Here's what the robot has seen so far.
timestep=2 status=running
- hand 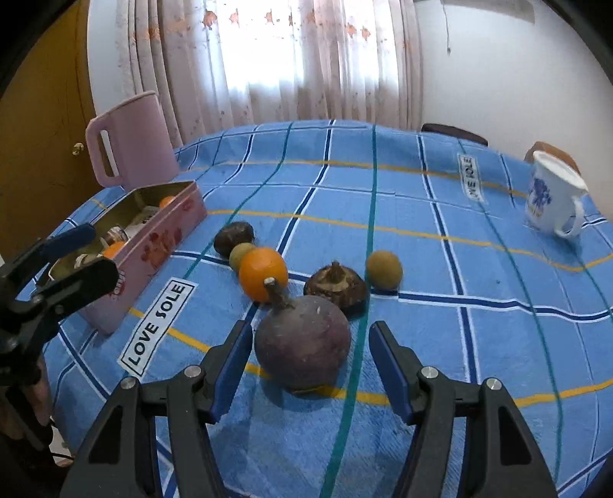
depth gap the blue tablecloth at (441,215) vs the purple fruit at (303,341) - 13.3 centimeters.
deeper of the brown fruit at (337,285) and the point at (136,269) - The point at (136,269).
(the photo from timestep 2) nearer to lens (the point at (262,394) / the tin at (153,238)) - The point at (262,394).
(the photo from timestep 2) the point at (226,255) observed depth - 20.2 centimeters.
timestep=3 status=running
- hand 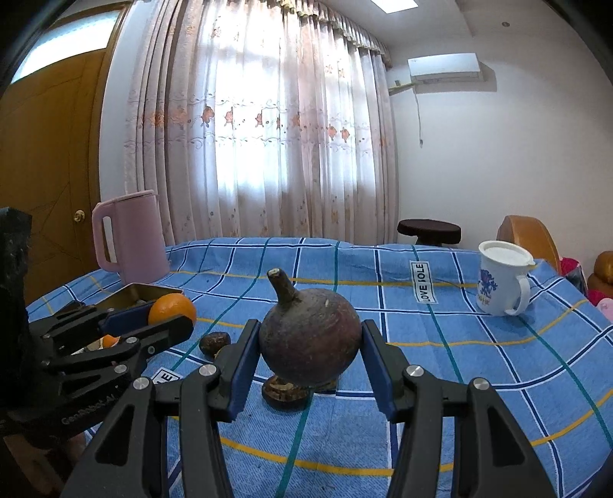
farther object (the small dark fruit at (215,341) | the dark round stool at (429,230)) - The dark round stool.
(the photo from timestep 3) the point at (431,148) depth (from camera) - 200.3 centimeters.
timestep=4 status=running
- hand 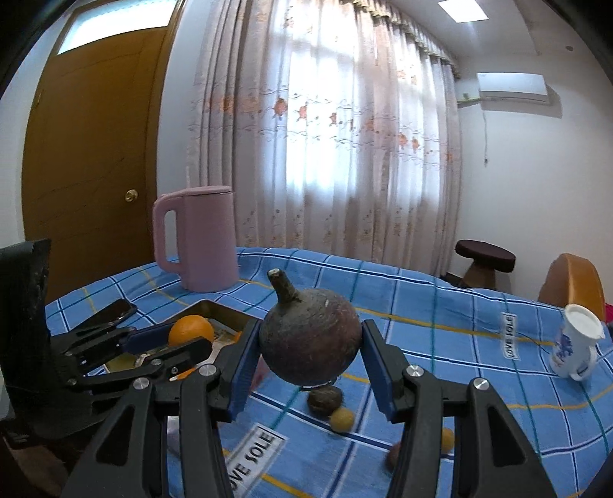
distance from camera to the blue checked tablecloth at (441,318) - 35.2 centimeters.
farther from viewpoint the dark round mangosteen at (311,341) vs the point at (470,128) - The point at (470,128).
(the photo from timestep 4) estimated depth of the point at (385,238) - 164.2 centimeters.
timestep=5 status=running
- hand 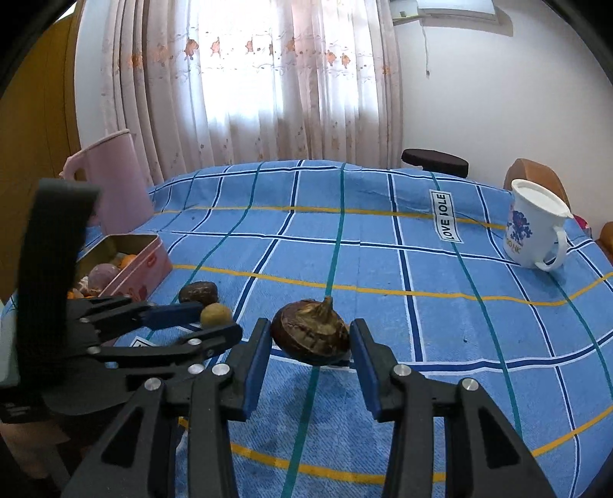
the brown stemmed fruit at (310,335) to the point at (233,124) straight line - 129.7 centimeters.
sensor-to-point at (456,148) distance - 175.0 centimeters.
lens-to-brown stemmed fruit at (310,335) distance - 10.6 centimeters.
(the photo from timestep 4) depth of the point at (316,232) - 135.3 centimeters.
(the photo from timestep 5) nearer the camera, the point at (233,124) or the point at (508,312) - The point at (508,312).
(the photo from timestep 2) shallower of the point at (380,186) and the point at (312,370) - The point at (312,370).
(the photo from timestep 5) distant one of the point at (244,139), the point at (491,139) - The point at (491,139).
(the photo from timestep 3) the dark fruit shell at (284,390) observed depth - 17.8 centimeters.
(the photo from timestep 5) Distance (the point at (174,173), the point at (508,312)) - 121.9 centimeters.
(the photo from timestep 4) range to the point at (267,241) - 118.7 centimeters.
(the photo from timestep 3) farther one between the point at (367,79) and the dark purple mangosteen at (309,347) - The point at (367,79).
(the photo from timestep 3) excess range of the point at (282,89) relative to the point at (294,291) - 113.6 centimeters.
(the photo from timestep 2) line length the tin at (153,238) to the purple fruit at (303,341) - 19.0 centimeters.
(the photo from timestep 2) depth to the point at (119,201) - 25.9 centimeters.
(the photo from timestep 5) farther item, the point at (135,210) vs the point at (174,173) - The point at (174,173).
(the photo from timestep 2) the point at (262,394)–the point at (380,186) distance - 27.3 centimeters.
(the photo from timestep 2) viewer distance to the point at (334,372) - 10.6 centimeters.
